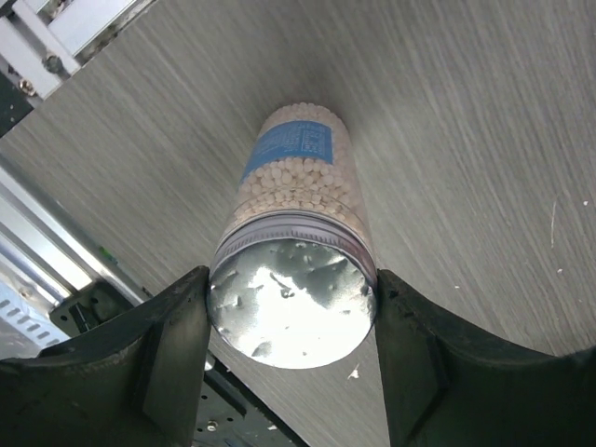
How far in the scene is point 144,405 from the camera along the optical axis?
0.244 feet

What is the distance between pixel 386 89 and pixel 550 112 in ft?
0.321

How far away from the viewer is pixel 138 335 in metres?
0.081

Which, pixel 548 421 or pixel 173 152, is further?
pixel 173 152

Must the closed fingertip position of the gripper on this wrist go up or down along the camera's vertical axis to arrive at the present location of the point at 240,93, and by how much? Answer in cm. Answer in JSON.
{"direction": "up", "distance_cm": 9.7}

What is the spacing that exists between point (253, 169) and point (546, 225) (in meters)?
0.216

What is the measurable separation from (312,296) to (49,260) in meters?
0.285

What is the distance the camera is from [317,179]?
15.0 cm

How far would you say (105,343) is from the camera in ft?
0.250

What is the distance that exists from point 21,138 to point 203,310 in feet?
0.758

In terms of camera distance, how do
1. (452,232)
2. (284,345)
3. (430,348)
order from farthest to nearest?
(452,232), (284,345), (430,348)

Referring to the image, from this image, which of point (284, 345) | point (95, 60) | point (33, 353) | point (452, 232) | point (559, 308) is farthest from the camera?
point (33, 353)

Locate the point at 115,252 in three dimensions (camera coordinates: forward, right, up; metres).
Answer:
(0.314, -0.143, -0.023)

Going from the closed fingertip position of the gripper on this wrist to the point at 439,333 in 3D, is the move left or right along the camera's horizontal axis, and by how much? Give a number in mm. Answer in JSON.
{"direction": "right", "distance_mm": 32}

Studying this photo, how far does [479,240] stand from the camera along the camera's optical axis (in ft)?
0.930

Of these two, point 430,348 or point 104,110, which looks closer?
point 430,348

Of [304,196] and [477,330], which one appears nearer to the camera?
[477,330]

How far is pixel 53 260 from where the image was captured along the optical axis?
322mm

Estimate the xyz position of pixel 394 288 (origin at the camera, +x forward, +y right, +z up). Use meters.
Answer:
(0.117, 0.028, -0.019)

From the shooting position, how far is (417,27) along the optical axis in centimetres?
21.7

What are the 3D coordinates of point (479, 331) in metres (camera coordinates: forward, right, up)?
(0.086, 0.039, -0.023)

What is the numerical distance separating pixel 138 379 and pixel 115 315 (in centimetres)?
29.3

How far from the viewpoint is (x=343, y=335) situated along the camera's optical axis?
0.131m

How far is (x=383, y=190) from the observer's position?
0.883ft

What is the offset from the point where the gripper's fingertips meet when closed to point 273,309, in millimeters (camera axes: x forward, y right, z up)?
(-22, -5, -9)

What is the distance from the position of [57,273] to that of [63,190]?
0.083 metres

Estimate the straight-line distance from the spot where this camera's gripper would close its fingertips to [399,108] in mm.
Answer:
141
